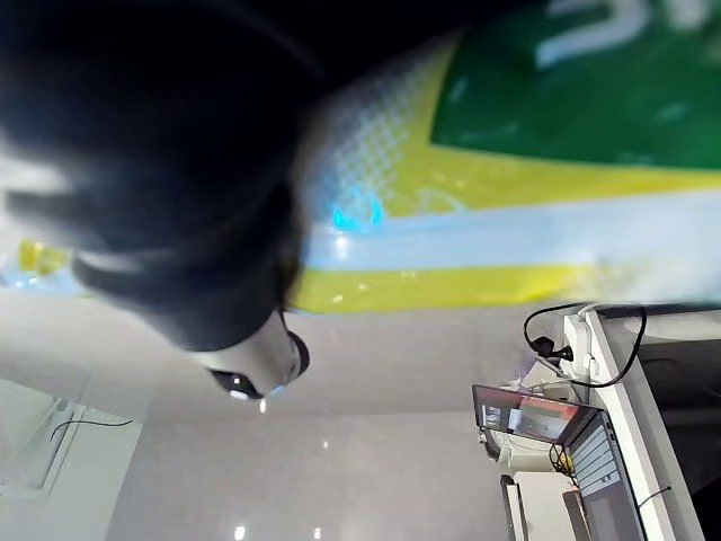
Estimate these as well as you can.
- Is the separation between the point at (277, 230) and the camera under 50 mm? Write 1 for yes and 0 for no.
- 0
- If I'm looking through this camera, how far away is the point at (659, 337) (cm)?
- 64.8 cm
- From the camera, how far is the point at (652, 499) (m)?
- 0.524 m
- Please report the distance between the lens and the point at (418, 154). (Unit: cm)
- 6.0 cm
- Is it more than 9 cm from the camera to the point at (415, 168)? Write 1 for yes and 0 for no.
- 0
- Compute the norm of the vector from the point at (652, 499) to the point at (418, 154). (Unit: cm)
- 74.9 cm
